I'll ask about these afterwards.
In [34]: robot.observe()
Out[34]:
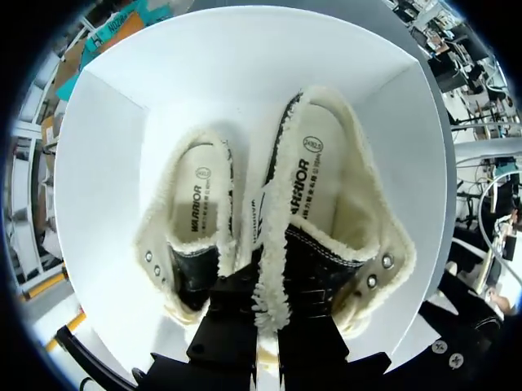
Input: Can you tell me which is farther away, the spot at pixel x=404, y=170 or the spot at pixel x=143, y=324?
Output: the spot at pixel x=143, y=324
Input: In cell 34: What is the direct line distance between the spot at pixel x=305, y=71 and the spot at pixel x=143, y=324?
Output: ~37.7 cm
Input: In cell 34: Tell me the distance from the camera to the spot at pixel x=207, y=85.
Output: ~14.8 cm
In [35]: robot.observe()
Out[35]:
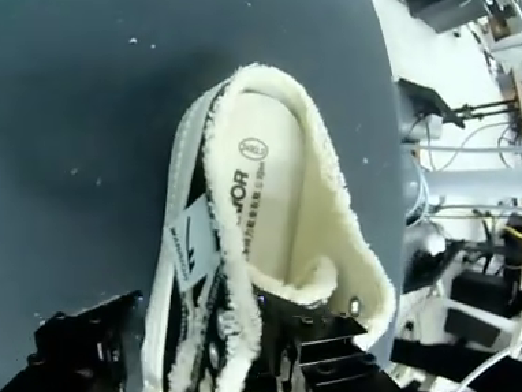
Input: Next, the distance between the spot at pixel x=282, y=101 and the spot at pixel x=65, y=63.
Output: ~13.5 cm
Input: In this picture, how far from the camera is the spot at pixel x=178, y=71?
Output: ~17.0 cm
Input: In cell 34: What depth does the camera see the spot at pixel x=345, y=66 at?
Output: ~10.5 cm
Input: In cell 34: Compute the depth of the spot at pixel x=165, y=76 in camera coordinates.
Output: ~11.5 cm
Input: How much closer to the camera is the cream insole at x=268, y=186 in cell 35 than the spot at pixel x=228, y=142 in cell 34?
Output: 4.1 cm
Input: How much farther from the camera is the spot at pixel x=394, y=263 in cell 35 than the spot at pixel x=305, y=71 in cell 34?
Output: 15.7 cm
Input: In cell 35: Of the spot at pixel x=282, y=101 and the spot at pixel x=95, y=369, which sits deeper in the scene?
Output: the spot at pixel x=282, y=101
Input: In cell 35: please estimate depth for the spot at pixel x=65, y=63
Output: ~13.5 cm
